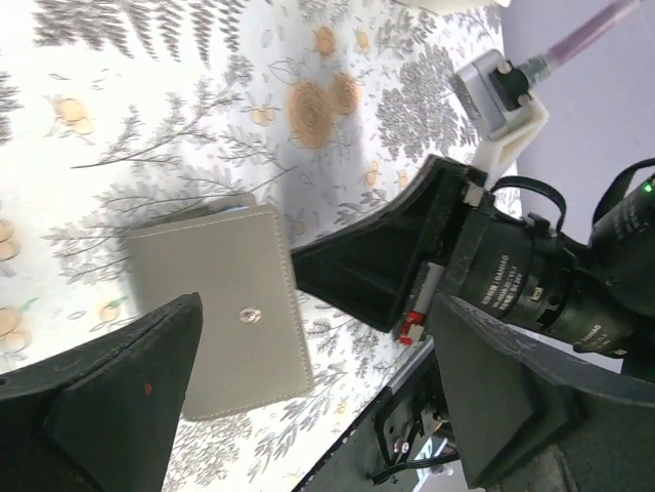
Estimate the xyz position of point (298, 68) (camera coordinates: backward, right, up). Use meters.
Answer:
(-0.294, -0.019, 0.118)

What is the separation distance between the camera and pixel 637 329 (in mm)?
229

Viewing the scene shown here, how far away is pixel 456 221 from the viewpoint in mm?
229

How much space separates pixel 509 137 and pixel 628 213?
0.206 ft

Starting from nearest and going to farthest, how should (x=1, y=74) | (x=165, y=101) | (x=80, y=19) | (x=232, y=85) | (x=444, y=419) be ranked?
1. (x=1, y=74)
2. (x=80, y=19)
3. (x=165, y=101)
4. (x=232, y=85)
5. (x=444, y=419)

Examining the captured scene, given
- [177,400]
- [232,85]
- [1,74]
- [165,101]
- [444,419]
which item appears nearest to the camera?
[177,400]

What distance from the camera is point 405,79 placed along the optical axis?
39.0 centimetres

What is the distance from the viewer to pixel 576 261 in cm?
23.0

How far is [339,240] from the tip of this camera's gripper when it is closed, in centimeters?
9.8

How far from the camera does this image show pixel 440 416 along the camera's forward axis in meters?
0.428

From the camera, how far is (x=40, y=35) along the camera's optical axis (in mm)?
184

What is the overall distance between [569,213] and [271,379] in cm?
52.0

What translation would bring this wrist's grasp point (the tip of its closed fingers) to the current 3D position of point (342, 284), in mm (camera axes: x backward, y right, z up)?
(-106, 11, -2)

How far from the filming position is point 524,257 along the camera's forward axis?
23.0 centimetres

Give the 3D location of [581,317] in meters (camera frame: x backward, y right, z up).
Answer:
(-0.230, 0.134, -0.038)

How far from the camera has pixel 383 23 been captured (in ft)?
1.183

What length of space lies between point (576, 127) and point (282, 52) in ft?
1.402

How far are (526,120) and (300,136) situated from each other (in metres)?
0.142

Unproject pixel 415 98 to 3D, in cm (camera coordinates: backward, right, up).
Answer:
(-40.1, 8.0, 13.3)

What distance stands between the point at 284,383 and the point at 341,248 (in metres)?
0.079

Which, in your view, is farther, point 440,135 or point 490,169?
point 440,135

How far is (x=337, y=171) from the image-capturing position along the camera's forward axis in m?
0.327

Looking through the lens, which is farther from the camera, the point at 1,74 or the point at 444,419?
the point at 444,419

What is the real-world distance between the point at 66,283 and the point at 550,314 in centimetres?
24.0

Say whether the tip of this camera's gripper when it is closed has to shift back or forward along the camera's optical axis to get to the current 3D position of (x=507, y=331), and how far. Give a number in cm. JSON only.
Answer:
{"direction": "back", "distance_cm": 4.1}

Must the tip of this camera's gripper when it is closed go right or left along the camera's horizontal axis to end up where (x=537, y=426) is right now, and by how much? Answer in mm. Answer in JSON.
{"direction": "right", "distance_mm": 40}

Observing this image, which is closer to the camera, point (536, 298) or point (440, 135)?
point (536, 298)
